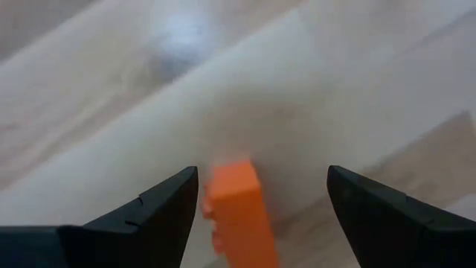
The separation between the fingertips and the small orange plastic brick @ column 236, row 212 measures 2.4 centimetres.
